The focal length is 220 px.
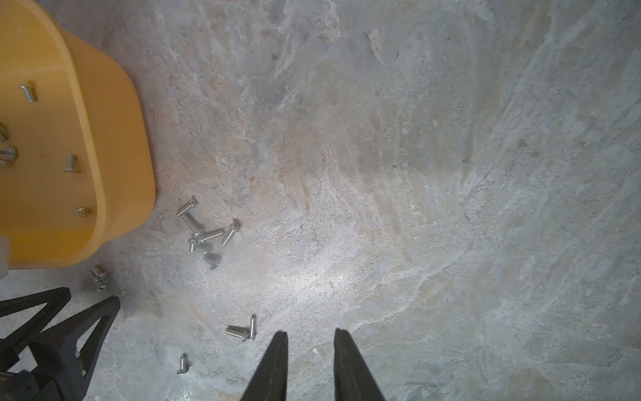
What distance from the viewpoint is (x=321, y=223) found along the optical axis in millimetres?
208

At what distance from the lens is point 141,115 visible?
0.646 feet

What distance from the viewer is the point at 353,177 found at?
0.197m

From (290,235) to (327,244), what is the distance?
3.6 cm

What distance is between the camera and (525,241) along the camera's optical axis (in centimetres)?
19.4

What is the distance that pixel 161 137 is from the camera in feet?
0.678

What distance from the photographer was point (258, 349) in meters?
0.240

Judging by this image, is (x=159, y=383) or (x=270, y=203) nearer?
(x=270, y=203)

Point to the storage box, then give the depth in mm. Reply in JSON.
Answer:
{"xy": [120, 153], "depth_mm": 167}

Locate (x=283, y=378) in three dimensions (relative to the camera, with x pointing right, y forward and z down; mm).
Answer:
(-9, 75, 51)

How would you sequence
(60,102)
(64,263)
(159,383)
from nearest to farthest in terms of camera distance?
(64,263) < (60,102) < (159,383)

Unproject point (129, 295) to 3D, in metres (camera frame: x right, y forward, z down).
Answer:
(-0.196, 0.243, 0.084)

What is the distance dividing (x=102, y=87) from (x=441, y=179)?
264 millimetres

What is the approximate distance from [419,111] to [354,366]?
181 mm

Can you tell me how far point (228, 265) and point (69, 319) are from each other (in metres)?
0.136

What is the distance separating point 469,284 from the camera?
0.676 ft

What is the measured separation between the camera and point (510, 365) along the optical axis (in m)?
0.217

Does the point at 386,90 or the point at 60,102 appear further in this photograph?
the point at 60,102
